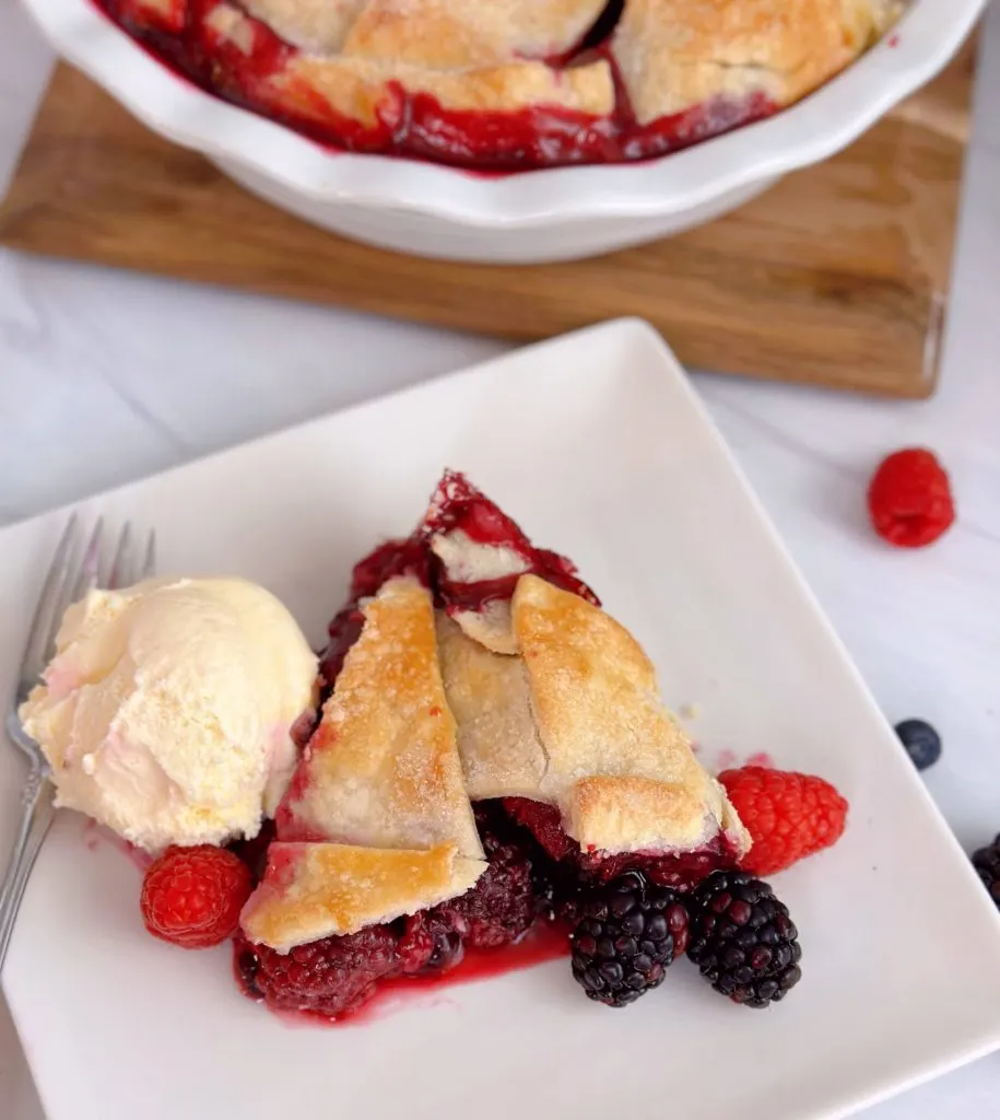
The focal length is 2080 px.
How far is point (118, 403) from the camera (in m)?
0.46
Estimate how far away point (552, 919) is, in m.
0.38
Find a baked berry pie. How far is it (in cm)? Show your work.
Location: (478, 778)
Edge pixels: (330, 1015), (589, 590)
Size in the image = √((589 - 330)² + (1015 - 590)²) = 498 px
Actual size ≈ 9.0 cm
Distance from the camera = focal length · actual size / size in the image = 2080 · 9.0 / 498 = 37.6 cm
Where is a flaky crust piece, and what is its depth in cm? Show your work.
Location: (579, 730)
Edge pixels: (438, 619), (741, 850)
Size in the image = √((741 - 438)² + (850 - 619)²) = 381 px
Actual size ≈ 6.9 cm
Distance from the camera = focal length · actual size / size in the image = 2080 · 6.9 / 381 = 37.7 cm
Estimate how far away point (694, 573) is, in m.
0.42
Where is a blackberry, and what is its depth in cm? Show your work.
Location: (744, 938)
Edge pixels: (713, 874), (774, 1002)
Size in the image = √((774 - 713)² + (1002 - 874)²) = 142 px
Actual size ≈ 2.5 cm
Distance from the camera = focal length · actual size / size in the image = 2080 · 2.5 / 142 = 36.6 cm
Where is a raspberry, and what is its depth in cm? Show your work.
Location: (784, 815)
Edge pixels: (719, 781), (839, 838)
Size in the image = √((839 - 719)² + (838 - 781)²) = 133 px
Actual size ≈ 2.4 cm
Distance from the camera = focal length · actual size / size in the image = 2080 · 2.4 / 133 = 37.5 cm
